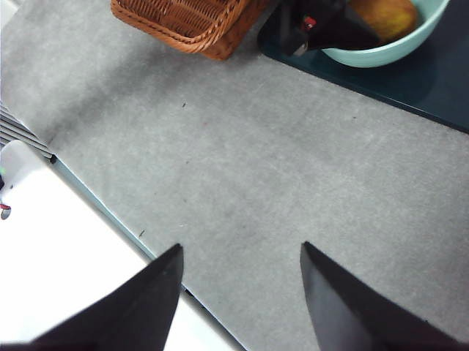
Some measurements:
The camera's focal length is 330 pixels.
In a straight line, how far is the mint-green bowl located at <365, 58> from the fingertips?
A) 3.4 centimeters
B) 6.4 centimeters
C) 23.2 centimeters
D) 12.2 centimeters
C
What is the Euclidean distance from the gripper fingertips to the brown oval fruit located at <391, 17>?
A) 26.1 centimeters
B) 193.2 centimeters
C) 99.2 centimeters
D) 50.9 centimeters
A
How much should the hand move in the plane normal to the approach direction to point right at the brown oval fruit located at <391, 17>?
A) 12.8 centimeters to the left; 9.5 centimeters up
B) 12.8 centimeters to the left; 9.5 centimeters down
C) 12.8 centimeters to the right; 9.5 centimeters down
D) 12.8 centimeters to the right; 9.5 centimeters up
D
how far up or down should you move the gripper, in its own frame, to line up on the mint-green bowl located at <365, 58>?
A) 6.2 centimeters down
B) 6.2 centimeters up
B
